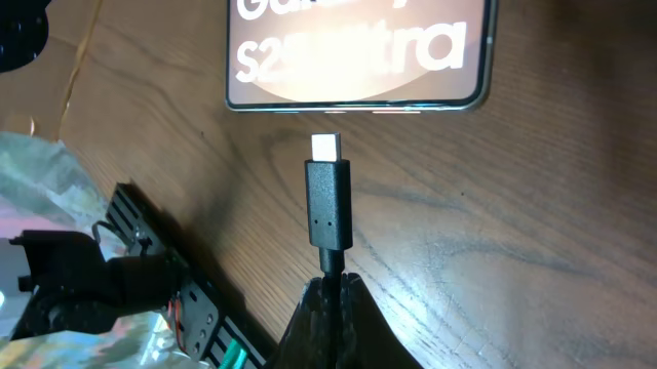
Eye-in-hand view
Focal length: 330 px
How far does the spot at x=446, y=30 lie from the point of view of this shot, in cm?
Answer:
7.2 cm
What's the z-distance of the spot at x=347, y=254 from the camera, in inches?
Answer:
11.5 in
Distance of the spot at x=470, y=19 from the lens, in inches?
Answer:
2.7 in
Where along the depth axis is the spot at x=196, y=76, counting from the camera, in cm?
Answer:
45.3 cm
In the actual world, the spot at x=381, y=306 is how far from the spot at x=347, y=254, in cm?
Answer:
5.1 cm
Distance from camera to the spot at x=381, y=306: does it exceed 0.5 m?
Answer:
nope
